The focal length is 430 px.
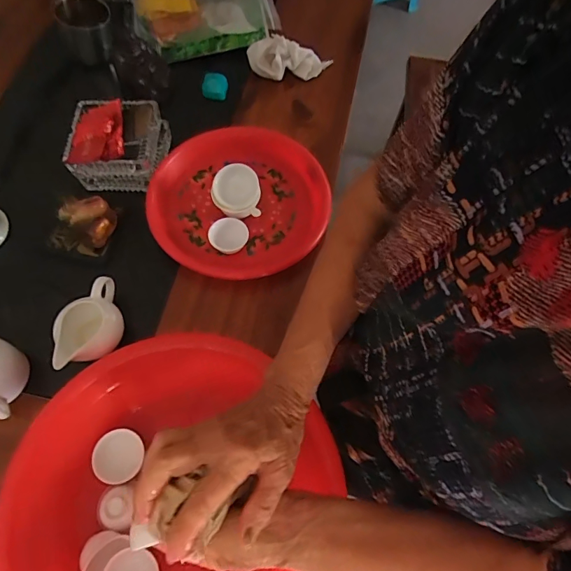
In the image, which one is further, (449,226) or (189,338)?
(189,338)

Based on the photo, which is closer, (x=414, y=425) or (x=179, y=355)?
(x=414, y=425)

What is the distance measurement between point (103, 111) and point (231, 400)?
0.447 m

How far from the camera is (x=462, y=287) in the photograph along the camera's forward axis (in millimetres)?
247

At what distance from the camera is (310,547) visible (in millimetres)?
313

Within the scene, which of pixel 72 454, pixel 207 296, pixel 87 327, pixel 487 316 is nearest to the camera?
pixel 487 316

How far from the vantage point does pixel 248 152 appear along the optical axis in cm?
65.8

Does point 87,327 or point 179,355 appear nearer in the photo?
point 179,355

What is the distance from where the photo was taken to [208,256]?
58.1 centimetres

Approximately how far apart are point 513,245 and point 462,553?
0.724ft

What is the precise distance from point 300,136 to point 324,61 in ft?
0.588

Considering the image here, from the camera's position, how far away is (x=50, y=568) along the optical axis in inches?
15.90

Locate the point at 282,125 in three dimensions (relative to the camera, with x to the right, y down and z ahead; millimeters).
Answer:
(-5, -257, 686)

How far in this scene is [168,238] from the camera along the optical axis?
1.888 feet

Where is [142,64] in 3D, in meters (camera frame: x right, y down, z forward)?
(-0.237, -0.366, 0.705)

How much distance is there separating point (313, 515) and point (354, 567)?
0.043 m

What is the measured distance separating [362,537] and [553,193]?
263 millimetres

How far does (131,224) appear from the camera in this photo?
620 mm

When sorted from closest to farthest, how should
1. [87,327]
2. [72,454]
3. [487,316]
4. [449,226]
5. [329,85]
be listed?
[487,316] → [449,226] → [72,454] → [87,327] → [329,85]

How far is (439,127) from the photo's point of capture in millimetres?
274

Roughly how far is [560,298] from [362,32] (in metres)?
0.778

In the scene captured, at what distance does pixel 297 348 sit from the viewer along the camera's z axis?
14.41 inches

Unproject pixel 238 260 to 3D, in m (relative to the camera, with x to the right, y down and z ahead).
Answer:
(-0.063, -0.034, 0.581)
